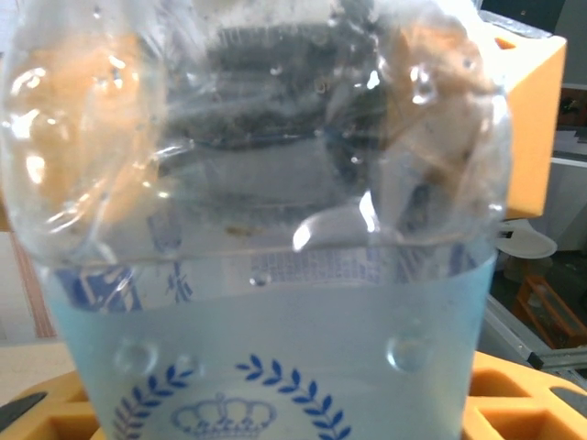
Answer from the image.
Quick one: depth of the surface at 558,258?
213 cm

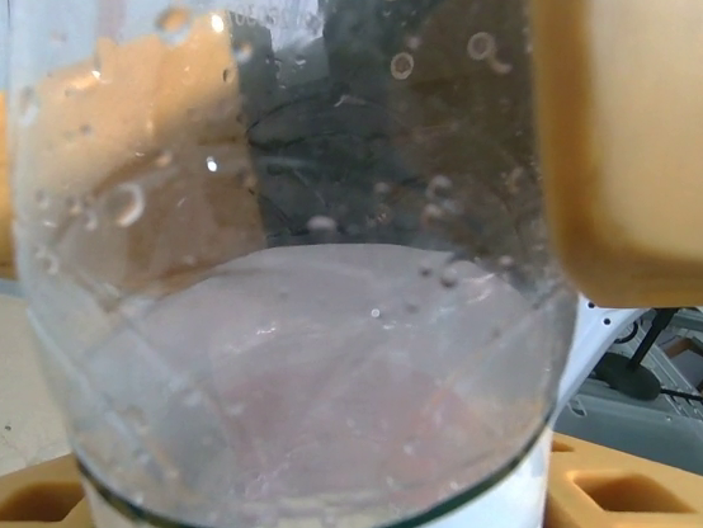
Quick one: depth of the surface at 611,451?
8 cm

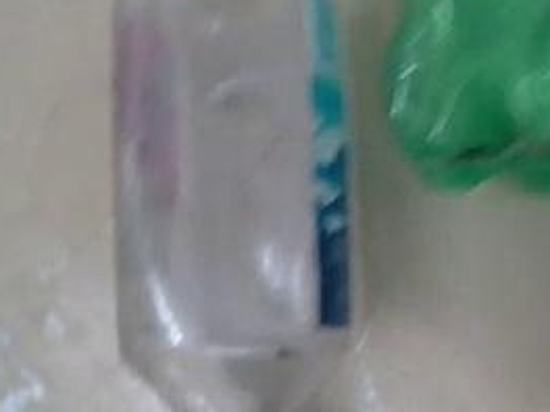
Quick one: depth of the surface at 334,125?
21 cm

